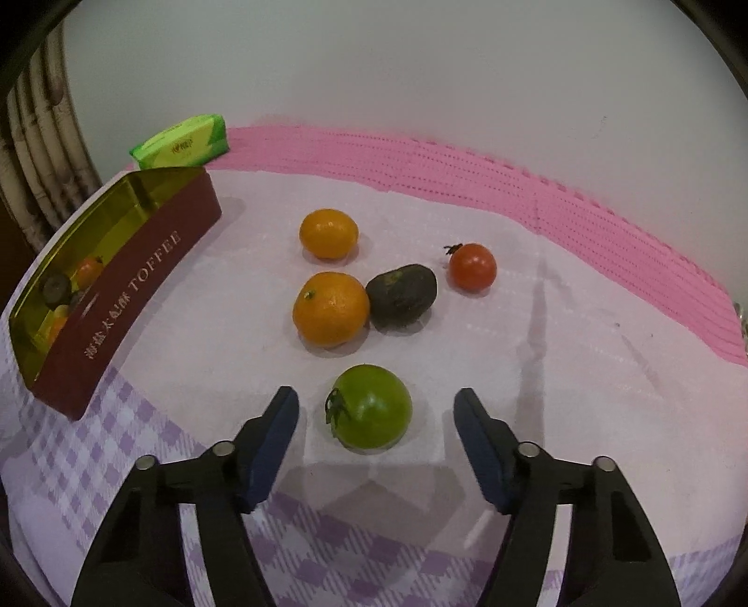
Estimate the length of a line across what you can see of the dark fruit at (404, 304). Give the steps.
True size ≈ 3.2 cm
Edges: (393, 269), (411, 324)
Size in pixels = √((411 - 393)² + (324 - 269)²) = 58 px
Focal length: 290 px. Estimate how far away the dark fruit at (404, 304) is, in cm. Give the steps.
Depth = focal length × true size / size in pixels = 290 × 3.2 / 58 = 16.0 cm
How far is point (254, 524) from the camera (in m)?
0.10
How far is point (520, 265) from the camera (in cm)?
19.8
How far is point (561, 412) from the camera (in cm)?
13.1
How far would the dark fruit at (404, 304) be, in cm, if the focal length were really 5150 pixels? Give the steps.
Depth = focal length × true size / size in pixels = 5150 × 3.2 / 58 = 284.1 cm
